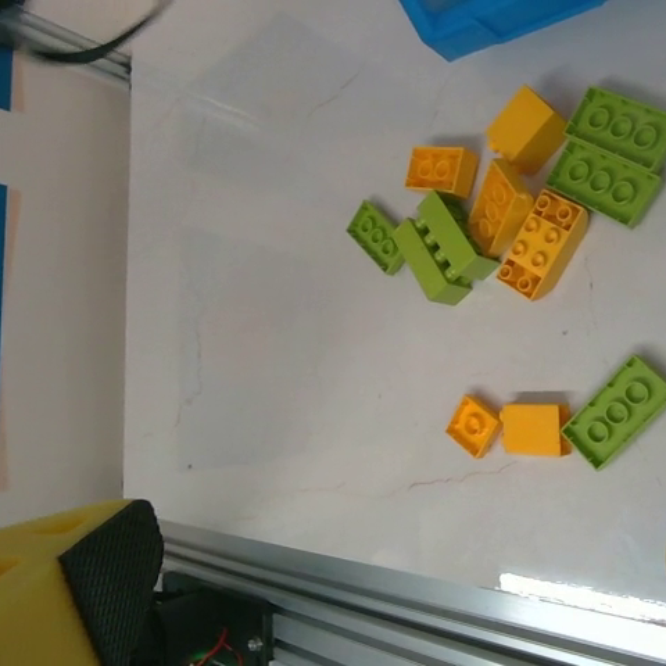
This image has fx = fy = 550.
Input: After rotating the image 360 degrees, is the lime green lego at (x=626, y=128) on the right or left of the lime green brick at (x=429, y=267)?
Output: right
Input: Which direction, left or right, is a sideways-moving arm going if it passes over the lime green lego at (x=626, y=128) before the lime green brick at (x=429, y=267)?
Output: left
